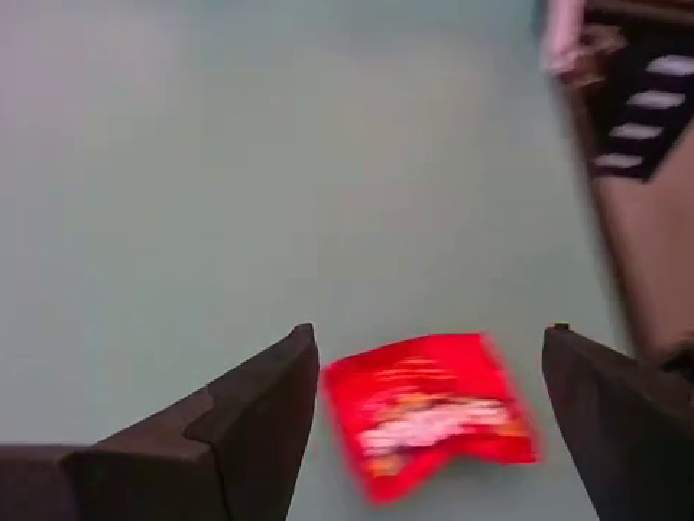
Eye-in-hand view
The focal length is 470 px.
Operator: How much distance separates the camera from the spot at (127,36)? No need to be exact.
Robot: 37 centimeters
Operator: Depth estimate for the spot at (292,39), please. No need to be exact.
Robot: 38 centimeters
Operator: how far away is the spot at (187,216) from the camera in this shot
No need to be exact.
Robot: 26 centimeters
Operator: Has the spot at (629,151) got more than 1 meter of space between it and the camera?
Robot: No
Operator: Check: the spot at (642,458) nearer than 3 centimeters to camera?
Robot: No
